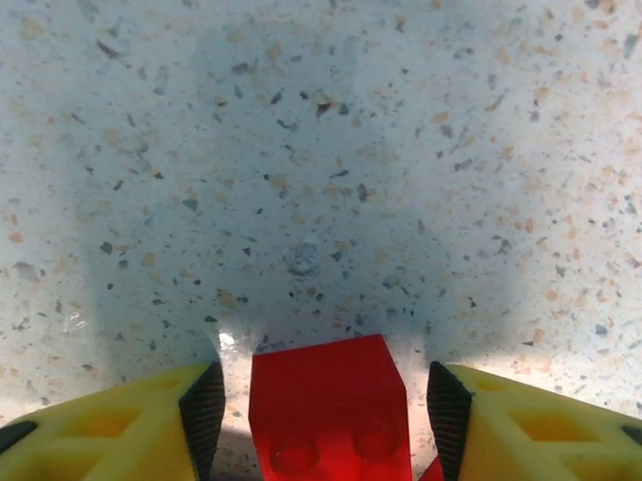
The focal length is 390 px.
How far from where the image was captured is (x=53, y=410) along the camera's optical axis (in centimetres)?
6.6

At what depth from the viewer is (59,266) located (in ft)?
0.261

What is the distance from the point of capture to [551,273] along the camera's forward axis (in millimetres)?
94

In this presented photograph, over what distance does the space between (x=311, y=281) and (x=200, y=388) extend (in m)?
0.031

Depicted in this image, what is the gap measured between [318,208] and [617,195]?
0.227 feet

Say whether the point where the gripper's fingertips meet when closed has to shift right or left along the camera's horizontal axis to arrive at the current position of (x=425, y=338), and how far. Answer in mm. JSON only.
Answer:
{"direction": "right", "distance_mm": 24}

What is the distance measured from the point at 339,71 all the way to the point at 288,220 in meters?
0.031

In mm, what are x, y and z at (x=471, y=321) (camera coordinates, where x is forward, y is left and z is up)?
(96, -37, -20)

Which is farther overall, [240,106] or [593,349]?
[593,349]

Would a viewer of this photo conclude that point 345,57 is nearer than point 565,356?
Yes

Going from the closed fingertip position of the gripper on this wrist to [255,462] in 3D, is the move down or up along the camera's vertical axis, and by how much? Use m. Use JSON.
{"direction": "down", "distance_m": 0.025}

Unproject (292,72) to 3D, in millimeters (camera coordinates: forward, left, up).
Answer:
(73, 5, 31)

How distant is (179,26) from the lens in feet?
0.223

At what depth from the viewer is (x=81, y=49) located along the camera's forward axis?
0.067 metres

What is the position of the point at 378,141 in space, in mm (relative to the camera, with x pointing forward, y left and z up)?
(79, -12, 20)

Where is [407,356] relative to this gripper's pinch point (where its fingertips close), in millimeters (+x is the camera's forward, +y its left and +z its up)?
(4, -20, 5)

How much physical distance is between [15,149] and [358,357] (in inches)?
3.12

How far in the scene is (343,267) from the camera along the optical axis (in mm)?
87

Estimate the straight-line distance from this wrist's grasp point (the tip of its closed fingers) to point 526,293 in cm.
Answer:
5.3

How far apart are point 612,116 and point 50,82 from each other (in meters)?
0.111

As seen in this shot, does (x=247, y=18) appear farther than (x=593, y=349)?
No

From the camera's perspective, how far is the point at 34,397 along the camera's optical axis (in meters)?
0.089

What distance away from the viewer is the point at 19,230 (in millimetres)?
76

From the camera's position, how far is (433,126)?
0.079 meters

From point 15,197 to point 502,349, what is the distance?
0.374ft
